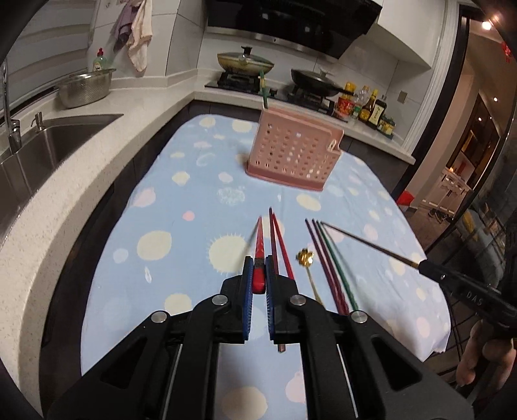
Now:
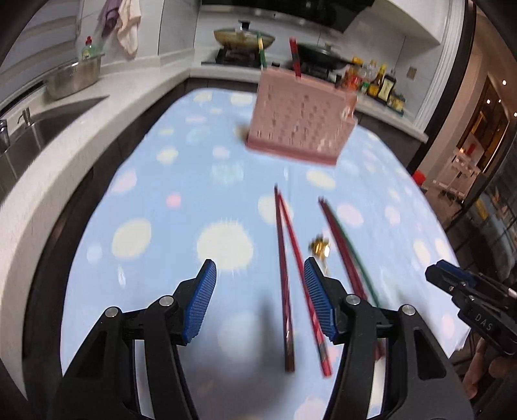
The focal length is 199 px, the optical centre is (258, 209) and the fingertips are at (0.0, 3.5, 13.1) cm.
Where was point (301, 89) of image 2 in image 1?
[294, 125]
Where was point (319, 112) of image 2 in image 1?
[309, 144]
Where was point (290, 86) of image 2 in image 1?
[285, 123]
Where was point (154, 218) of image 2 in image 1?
[173, 229]
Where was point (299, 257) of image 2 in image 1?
[288, 265]
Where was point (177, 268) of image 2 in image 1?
[193, 270]
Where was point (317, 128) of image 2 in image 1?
[307, 158]
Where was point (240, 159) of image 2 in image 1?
[241, 183]
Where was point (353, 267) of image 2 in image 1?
[333, 274]
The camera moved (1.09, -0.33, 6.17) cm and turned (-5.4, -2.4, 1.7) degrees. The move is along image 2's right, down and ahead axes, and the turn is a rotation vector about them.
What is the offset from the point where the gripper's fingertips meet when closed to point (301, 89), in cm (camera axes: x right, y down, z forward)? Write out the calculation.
Match in image 1: (294, 125)
Lens distortion: too large to triangulate
Estimated depth: about 25.4 cm
Right of the camera: about 6.4 cm
Down from the camera: about -18.0 cm
Offset = (right, down, depth) - fingertips = (6.4, -18.0, 25.4) - (0.0, 3.5, 13.1) = (6.4, -21.5, 12.3) cm
Between the fingers? no
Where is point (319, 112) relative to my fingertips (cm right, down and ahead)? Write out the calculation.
Match in image 1: (309, 144)
Lens distortion: too large to triangulate
Estimated depth: about 28.2 cm
Right of the camera: about 9.7 cm
Down from the camera: about -15.6 cm
Offset = (right, down, depth) - fingertips = (9.7, -15.6, 28.2) - (0.0, 3.5, 13.1) = (9.7, -19.1, 15.1) cm
Between the fingers? no
